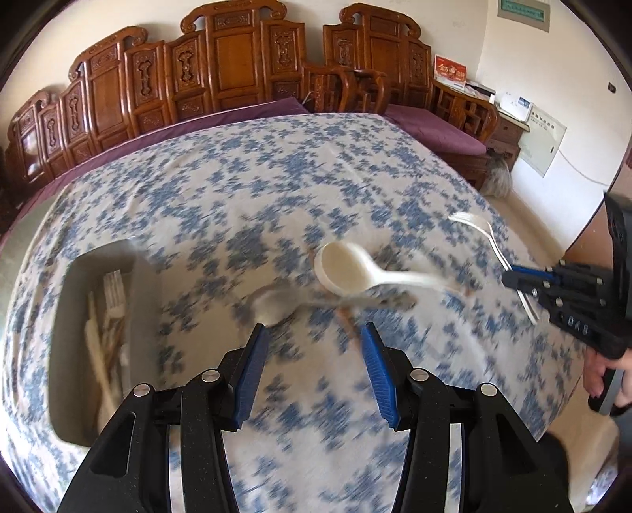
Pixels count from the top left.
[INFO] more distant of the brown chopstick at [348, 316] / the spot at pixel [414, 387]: the brown chopstick at [348, 316]
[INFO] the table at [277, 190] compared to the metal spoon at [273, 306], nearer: the metal spoon
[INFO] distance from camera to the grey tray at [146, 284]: 7.8 inches
